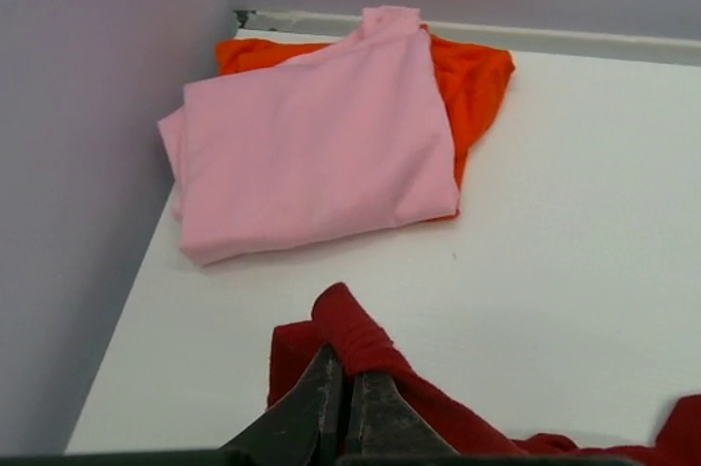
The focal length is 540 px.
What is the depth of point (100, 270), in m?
0.482
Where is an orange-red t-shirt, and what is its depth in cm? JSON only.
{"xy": [475, 72], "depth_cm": 49.8}
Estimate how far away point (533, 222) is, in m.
0.461
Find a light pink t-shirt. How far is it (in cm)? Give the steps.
Pixel: (306, 141)
Endpoints: (169, 160), (443, 105)
Size in the image = sqrt((443 - 169)^2 + (160 - 105)^2) = 279 px
True size ≈ 24.6 cm
Distance from the camera = focal length * true size / size in the image = 540 * 24.6 / 279 = 47.6 cm
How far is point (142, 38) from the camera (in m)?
0.485
